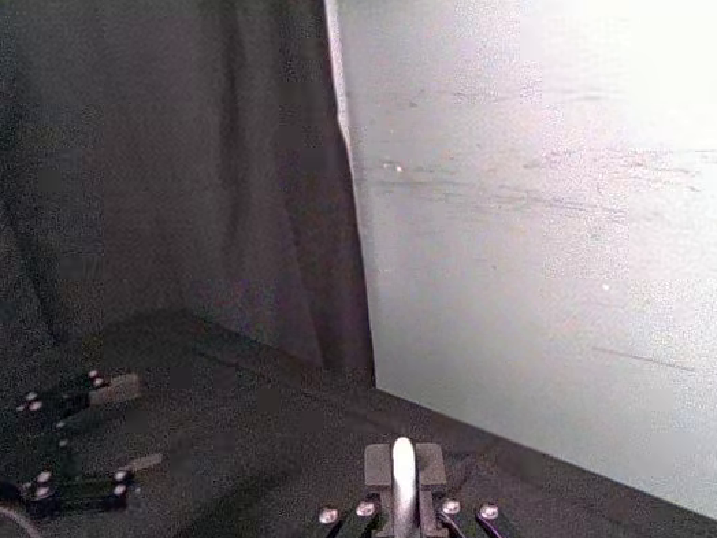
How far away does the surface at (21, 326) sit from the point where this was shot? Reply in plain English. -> The camera is 74.7 cm from the surface at (21, 326).
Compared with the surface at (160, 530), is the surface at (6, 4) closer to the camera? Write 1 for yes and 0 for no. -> 0
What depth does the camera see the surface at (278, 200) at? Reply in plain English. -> Approximately 89.4 cm.
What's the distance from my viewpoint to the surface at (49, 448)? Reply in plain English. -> Somewhere near 34.9 cm.
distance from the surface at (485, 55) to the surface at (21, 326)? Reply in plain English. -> Approximately 73.0 cm.
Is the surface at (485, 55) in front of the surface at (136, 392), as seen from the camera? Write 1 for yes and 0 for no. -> 0
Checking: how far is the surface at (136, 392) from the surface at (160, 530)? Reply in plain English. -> About 11.8 cm apart.
